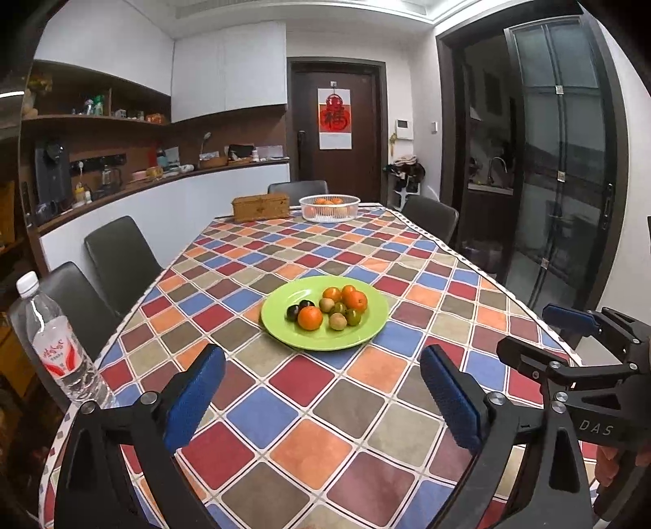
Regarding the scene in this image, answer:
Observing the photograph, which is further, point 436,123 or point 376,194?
point 376,194

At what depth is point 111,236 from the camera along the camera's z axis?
0.799 metres

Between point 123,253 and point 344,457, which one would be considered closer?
point 344,457

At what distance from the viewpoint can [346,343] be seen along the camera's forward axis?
34.9 cm

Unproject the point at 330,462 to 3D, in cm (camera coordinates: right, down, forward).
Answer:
(0.8, 19.1, 20.7)

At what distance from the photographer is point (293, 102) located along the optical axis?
6.625ft

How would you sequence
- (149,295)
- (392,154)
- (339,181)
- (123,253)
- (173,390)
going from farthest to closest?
(339,181) > (392,154) > (123,253) > (149,295) > (173,390)

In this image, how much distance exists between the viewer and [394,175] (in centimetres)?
218.7

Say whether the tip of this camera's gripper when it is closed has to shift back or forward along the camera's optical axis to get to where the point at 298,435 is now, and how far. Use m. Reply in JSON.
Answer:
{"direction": "forward", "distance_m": 0.107}

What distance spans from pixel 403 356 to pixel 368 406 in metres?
0.102

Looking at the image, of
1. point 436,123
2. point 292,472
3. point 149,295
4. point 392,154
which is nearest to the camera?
point 292,472

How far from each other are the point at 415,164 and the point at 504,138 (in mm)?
1477

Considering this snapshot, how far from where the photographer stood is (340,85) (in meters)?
1.982

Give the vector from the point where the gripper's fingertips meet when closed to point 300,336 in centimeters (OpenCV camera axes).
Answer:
(-3.3, 5.6, 24.1)

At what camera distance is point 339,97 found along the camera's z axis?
2.045 metres

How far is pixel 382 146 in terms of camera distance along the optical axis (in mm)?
2185

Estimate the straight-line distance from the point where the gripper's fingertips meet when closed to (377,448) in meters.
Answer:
0.182

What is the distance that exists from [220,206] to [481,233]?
2.416 metres

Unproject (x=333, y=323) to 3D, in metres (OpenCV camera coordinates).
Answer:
(0.017, 0.073, 0.386)

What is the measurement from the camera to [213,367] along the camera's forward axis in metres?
0.102

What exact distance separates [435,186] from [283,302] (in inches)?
77.99

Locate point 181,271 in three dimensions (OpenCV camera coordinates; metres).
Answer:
(-0.400, -0.017, 0.629)

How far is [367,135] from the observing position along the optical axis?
2261 millimetres

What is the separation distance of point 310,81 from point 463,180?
173.1 cm

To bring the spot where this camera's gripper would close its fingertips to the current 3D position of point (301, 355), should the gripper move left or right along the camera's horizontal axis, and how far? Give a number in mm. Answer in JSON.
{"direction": "left", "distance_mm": 30}

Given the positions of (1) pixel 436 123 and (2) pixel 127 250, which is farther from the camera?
(1) pixel 436 123

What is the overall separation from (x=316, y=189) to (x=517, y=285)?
1.413m
